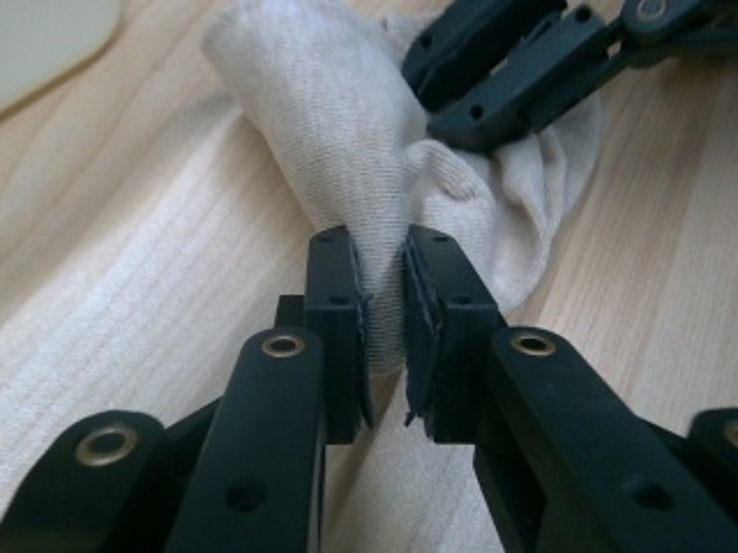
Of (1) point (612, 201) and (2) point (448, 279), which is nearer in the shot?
(2) point (448, 279)

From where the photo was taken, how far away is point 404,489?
10.1cm

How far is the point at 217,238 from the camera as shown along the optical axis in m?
0.119

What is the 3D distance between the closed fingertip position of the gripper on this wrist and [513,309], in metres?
0.030

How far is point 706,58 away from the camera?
190 millimetres

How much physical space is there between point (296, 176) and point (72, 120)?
7.2cm

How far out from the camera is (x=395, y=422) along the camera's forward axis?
0.348ft

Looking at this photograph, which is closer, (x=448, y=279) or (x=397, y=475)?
(x=448, y=279)

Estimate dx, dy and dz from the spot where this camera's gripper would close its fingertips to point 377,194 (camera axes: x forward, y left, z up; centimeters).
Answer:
(-1.9, 0.3, 1.7)

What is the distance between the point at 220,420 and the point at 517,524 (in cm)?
4.0

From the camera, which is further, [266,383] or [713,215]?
[713,215]

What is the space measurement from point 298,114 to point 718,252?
12.7 cm

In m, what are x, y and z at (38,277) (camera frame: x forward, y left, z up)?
(0.106, 0.073, 0.000)

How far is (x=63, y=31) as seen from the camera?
121 millimetres

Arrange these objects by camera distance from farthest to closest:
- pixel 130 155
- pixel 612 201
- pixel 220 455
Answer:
pixel 612 201 → pixel 130 155 → pixel 220 455

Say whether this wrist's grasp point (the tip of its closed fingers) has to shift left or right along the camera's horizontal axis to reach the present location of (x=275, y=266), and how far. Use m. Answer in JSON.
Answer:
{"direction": "left", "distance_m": 0.027}

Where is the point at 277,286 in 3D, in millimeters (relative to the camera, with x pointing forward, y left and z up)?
(116, 21, -2)

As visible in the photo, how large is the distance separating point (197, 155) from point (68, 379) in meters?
0.063

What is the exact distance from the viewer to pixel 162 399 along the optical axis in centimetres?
10.0

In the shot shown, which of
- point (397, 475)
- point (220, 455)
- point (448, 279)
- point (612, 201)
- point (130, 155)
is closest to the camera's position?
point (220, 455)

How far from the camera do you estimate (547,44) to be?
10.8 centimetres

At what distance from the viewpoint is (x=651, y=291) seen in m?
0.136

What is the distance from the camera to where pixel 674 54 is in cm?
10.4

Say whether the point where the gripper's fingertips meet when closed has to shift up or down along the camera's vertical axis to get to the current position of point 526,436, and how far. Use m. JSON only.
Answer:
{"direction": "down", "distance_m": 0.017}

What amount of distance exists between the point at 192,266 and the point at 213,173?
2.7 centimetres

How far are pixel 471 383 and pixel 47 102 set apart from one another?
0.129 metres

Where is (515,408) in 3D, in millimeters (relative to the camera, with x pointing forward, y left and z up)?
(62, -18, -16)
